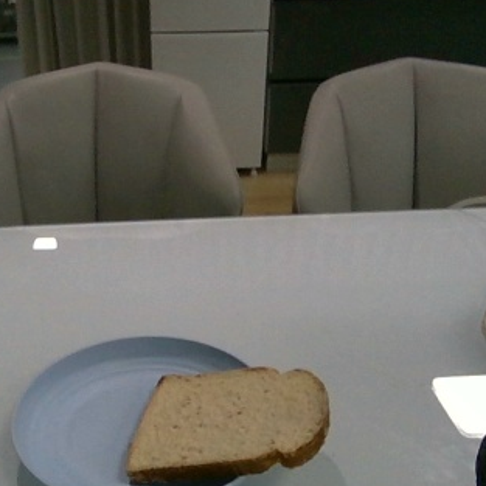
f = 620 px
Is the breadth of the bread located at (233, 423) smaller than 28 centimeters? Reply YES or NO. YES
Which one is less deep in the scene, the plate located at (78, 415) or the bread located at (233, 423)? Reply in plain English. In the depth comparison of the plate located at (78, 415) and the bread located at (233, 423), the closer one is the bread.
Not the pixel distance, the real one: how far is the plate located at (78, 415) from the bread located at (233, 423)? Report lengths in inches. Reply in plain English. Measured point to point, the plate located at (78, 415) and the bread located at (233, 423) are 5 inches apart.
